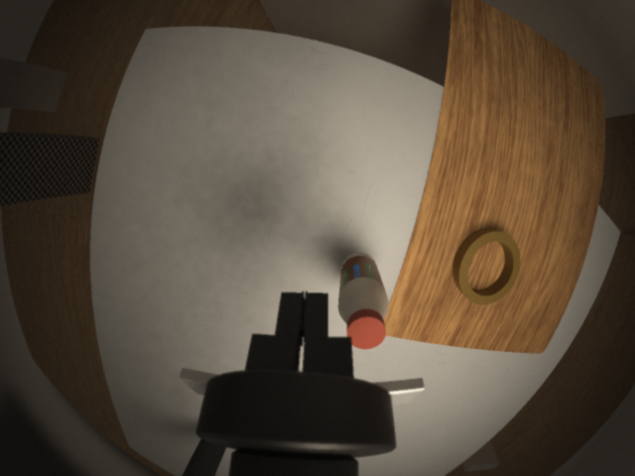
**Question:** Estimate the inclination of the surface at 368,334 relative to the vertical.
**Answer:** about 90 deg

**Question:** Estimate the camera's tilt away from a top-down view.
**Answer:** about 14 deg

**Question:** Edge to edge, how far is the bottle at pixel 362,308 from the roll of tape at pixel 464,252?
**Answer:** about 4 inches

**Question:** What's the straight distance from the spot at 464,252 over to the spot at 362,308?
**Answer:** about 7 inches

